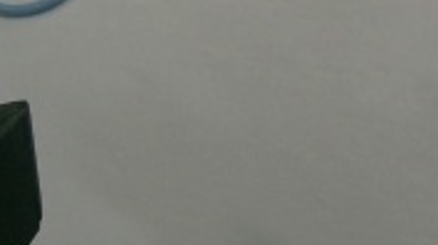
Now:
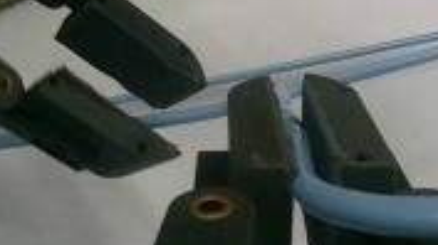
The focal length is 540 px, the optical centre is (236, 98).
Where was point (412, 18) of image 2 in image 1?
out of view
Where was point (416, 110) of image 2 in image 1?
out of view
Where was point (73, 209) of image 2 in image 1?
out of view
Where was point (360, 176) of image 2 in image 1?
on the gripper
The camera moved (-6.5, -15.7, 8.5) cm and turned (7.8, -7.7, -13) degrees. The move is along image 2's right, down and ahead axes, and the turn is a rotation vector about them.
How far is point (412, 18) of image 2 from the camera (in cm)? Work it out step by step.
In image 1: out of view, so can't triangulate
Depth ≈ 27.2 cm
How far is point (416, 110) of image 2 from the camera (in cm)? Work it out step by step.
In image 1: out of view, so can't triangulate
Depth ≈ 23.8 cm
